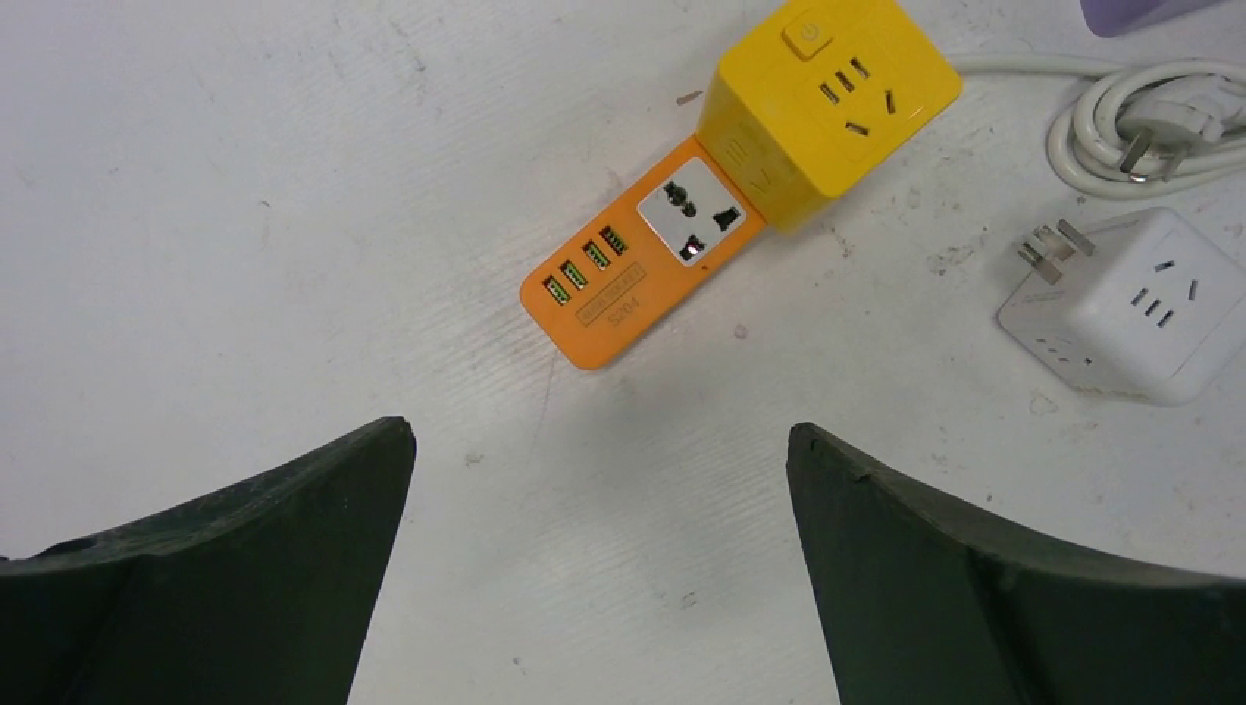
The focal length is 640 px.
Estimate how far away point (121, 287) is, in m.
0.299
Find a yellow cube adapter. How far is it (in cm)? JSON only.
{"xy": [836, 80], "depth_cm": 19.9}
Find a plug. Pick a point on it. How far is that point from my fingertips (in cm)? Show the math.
Where the fingertips would meet: pixel (597, 433), depth ≈ 14.9 cm
Plug: pixel (1127, 307), depth ≈ 23.2 cm
Forward = object depth − fingertip depth = 23.2 − 14.9 = 8.3 cm
Right of the fingertips ≈ 19.3 cm
Down from the fingertips ≈ -3.6 cm
Straight-line distance = √(forward² + right² + down²) = √(8.3² + 19.3² + (-3.6)²) = 21.3 cm
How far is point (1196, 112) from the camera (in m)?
0.249
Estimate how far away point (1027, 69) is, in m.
0.284
